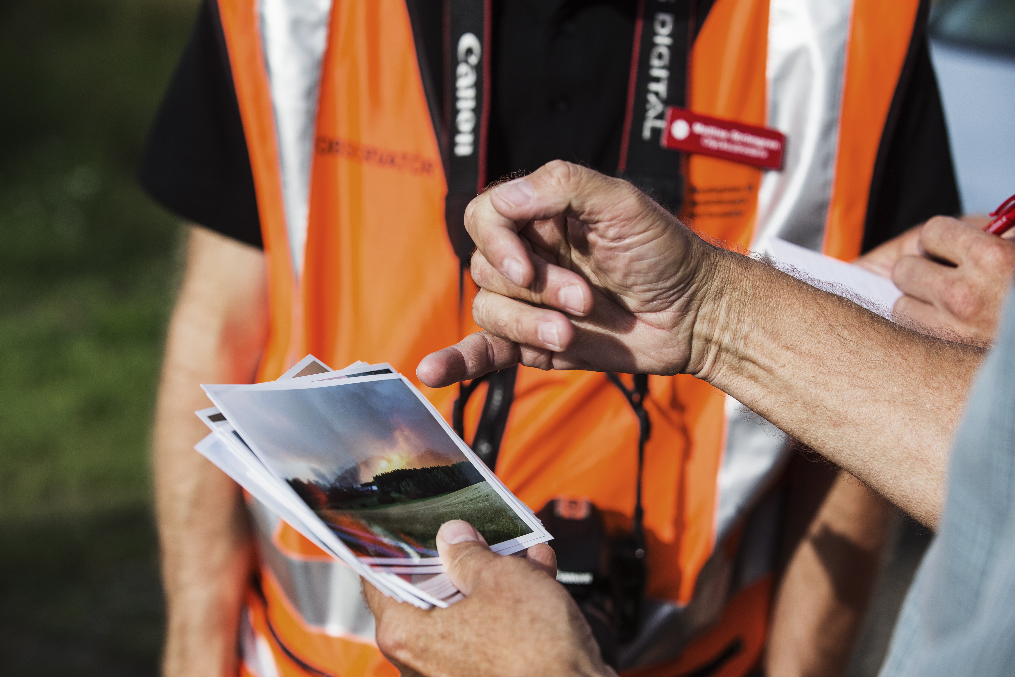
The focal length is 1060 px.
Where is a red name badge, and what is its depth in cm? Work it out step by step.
Location: (723, 139)
Edges: (666, 126), (782, 152)
Size in pixels = √((782 − 666)² + (152 − 126)²) = 119 px
Actual size ≈ 7.2 cm
Depth = focal length × actual size / size in pixels = 1060 × 7.2 / 119 = 64.1 cm
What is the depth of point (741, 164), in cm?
65.1
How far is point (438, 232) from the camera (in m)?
0.63
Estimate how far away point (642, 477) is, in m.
0.66
